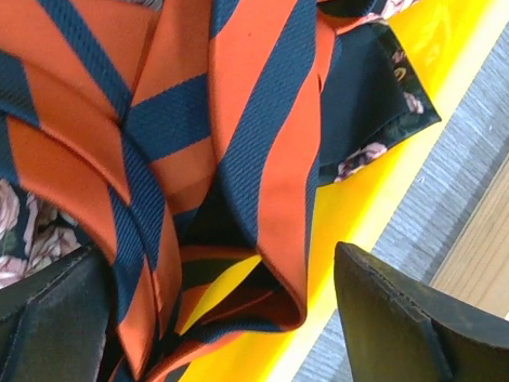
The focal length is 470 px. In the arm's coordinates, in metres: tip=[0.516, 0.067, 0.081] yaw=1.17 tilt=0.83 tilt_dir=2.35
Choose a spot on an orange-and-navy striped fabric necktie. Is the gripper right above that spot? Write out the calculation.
Orange-and-navy striped fabric necktie: at (130, 107)
Spot straight below the gripper: (196, 234)
Error right in the image ~ -0.026 m
Error up in the image ~ 0.044 m
Image right, in the arm's axes = (cos(yaw), sin(yaw)) = (cos(1.17), sin(1.17)) = (0.390, 0.921)
Image up, in the arm's axes = (-sin(yaw), cos(yaw)) = (-0.921, 0.390)
Move = error right * image right + error up * image up = -0.026 * (0.390, 0.921) + 0.044 * (-0.921, 0.390) = (-0.051, -0.007) m
Target = tip + move = (0.516, 0.067) + (-0.051, -0.007) = (0.465, 0.060) m
Length of the move = sqrt((-0.051)**2 + (-0.007)**2) = 0.051 m
Lined up (within 0.02 m)? 0.051 >= 0.02, so no
